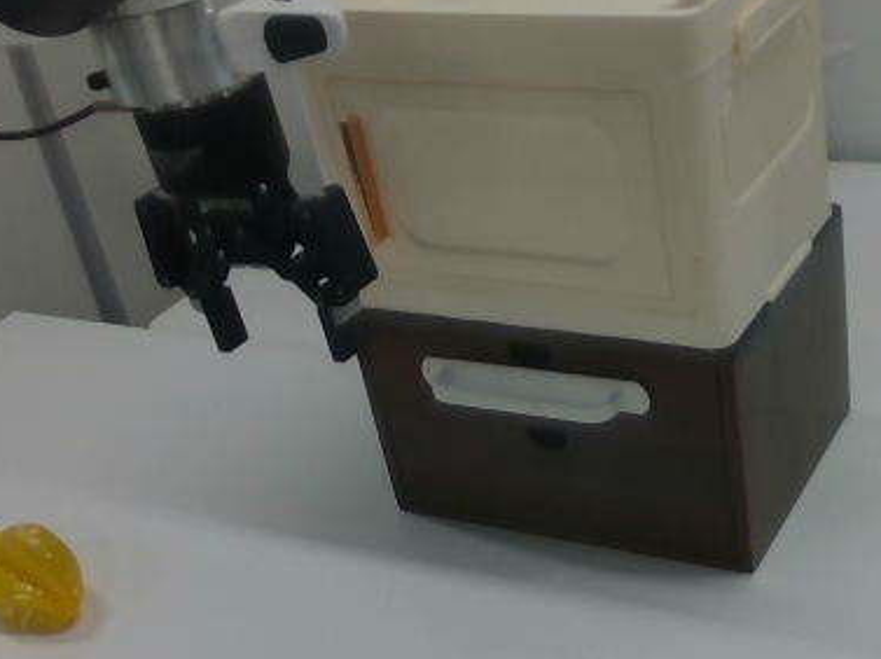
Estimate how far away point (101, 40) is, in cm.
73.9
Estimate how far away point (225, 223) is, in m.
0.818
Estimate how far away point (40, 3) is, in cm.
64.5
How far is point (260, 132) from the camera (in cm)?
78.0
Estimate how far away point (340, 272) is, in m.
0.797
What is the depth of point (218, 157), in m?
0.770
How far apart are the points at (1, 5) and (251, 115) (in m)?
0.157
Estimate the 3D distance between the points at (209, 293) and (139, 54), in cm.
17.2
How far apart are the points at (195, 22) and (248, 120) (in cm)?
6.1
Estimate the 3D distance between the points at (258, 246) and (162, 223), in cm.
8.0
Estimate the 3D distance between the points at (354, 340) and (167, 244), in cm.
13.0
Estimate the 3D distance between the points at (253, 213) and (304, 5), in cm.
12.0
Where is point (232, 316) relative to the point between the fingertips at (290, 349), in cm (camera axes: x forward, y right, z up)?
1.4, -4.0, 2.2
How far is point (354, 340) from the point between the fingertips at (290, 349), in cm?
5.5
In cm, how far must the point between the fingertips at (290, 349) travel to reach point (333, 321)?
5.6
